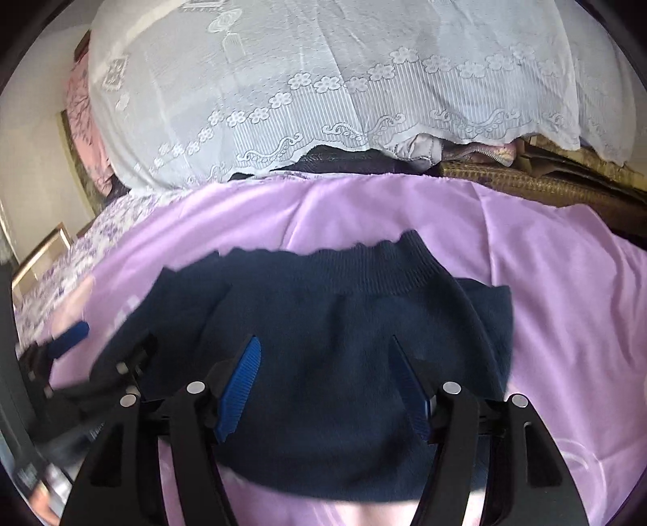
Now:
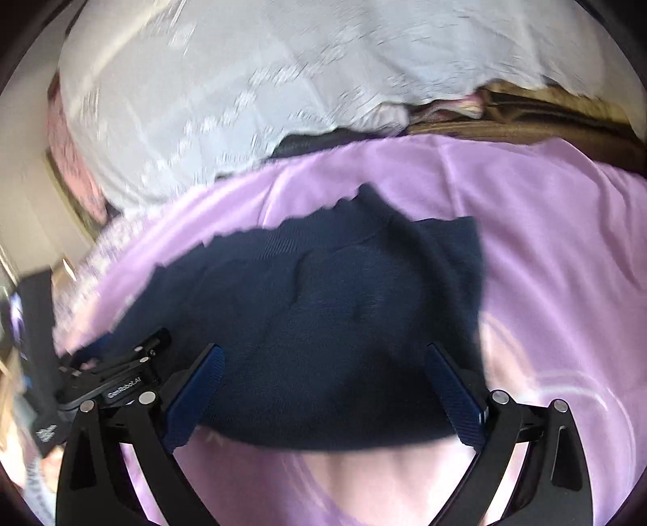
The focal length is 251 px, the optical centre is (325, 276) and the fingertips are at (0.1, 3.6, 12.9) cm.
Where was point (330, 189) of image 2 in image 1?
[364, 222]
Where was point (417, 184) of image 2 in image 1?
[456, 237]
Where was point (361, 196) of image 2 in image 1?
[406, 243]
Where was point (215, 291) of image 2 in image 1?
[234, 313]
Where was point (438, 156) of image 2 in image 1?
[479, 211]
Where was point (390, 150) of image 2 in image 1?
[431, 193]
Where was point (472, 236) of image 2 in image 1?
[508, 306]
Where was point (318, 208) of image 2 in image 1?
[355, 244]
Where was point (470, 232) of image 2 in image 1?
[507, 302]
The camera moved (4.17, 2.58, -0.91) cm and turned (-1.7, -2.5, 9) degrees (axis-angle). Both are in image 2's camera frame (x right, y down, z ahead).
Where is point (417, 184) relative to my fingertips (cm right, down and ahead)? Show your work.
Same point in image 1: (456, 237)
Lens distortion: too large to triangulate
Estimated depth ~ 22.9 cm
Right of the camera ~ 9.3 cm
Down from the camera ~ -9.3 cm
Offset = (right, down, depth) - fingertips = (9.3, -9.3, 22.9) - (0.1, 3.6, 12.9) = (9.2, -12.9, 10.0) cm
Would the fingertips close on that exact spot? no
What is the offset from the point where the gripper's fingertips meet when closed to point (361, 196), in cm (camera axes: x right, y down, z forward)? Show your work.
Same point in image 1: (406, 243)
Lens distortion: small
With the camera's turn undone = (406, 243) rotated by (1.7, 2.5, -9) degrees = (412, 221)
Disparity in x = 412 - 361 = 51 px
Pixels from centre = 412 - 325 = 87 px
Depth = (focal length * move right - pixels from centre * move ahead) / disparity = (251 * 4.17 - 87 * (-0.91)) / 51 = (1046.67 - (-79.17)) / 51 = 1125.84 / 51 = 22.1 cm
Right of the camera ~ 3.3 cm
Down from the camera ~ -7.4 cm
Offset = (right, down, depth) - fingertips = (3.3, -7.4, 22.1) - (0.1, 3.6, 12.9) = (3.2, -11.0, 9.2) cm
Would the fingertips close on that exact spot? no
